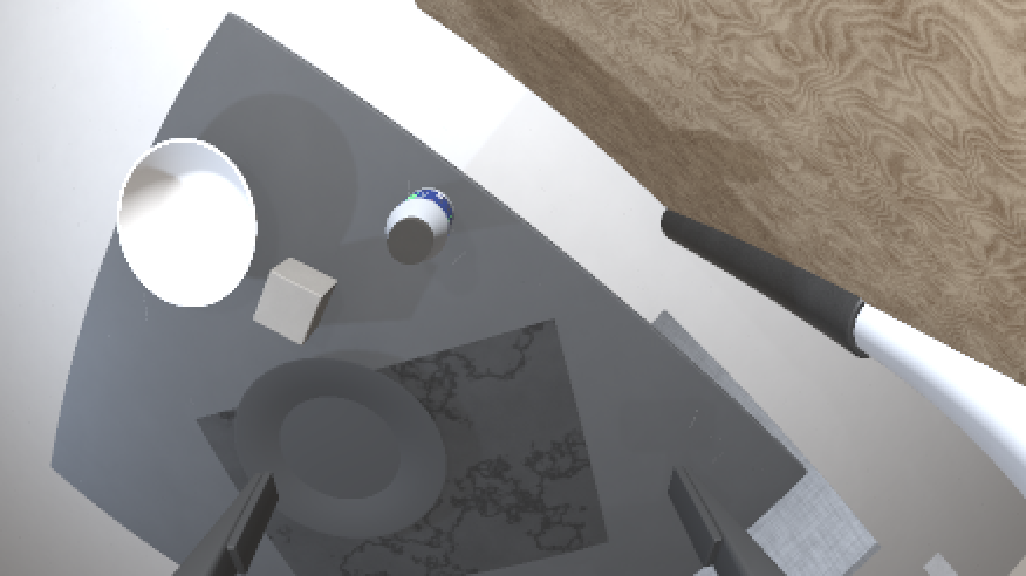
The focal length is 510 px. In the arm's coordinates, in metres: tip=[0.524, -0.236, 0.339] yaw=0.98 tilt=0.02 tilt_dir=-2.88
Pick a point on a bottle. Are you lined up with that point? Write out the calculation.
Bottle: pixel (415, 232)
Going straight down, the gripper lands at: (475, 234)
Gap right in the picture ≈ -0.038 m
Gap up in the picture ≈ 0.026 m
Picture right, in the arm's axes = (cos(yaw), sin(yaw)) = (cos(0.98), sin(0.98)) = (0.557, 0.830)
Picture up, in the arm's axes = (-sin(yaw), cos(yaw)) = (-0.830, 0.557)
Move = gap right * picture right + gap up * picture up = -0.038 * (0.557, 0.830) + 0.026 * (-0.830, 0.557) = (-0.043, -0.017) m
Target = tip + move = (0.524, -0.236) + (-0.043, -0.017) = (0.481, -0.253) m
Distance to move = sqrt((-0.043)^2 + (-0.017)^2) = 0.046 m
Lined up (within 0.02 m)? 0.046 >= 0.02, so no
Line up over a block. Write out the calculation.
Block: pixel (293, 300)
Going straight down, the gripper lands at: (475, 234)
Gap right in the picture ≈ -0.160 m
Gap up in the picture ≈ -0.046 m
Picture right, in the arm's axes = (cos(yaw), sin(yaw)) = (cos(0.98), sin(0.98)) = (0.557, 0.830)
Picture up, in the arm's axes = (-sin(yaw), cos(yaw)) = (-0.830, 0.557)
Move = gap right * picture right + gap up * picture up = -0.160 * (0.557, 0.830) + (-0.046) * (-0.830, 0.557) = (-0.051, -0.158) m
Target = tip + move = (0.524, -0.236) + (-0.051, -0.158) = (0.473, -0.394) m
Distance to move = sqrt((-0.051)^2 + (-0.158)^2) = 0.166 m
Lined up to begin with (within 0.02 m)? 0.166 >= 0.02, so no
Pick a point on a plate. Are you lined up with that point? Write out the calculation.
Plate: pixel (340, 448)
Going straight down, the gripper lands at: (475, 234)
Gap right in the picture ≈ -0.151 m
Gap up in the picture ≈ -0.233 m
Picture right, in the arm's axes = (cos(yaw), sin(yaw)) = (cos(0.98), sin(0.98)) = (0.557, 0.830)
Picture up, in the arm's axes = (-sin(yaw), cos(yaw)) = (-0.830, 0.557)
Move = gap right * picture right + gap up * picture up = -0.151 * (0.557, 0.830) + (-0.233) * (-0.830, 0.557) = (0.109, -0.255) m
Target = tip + move = (0.524, -0.236) + (0.109, -0.255) = (0.633, -0.491) m
Distance to move = sqrt(0.109^2 + (-0.255)^2) = 0.277 m
Lined up (within 0.02 m)? 0.277 >= 0.02, so no
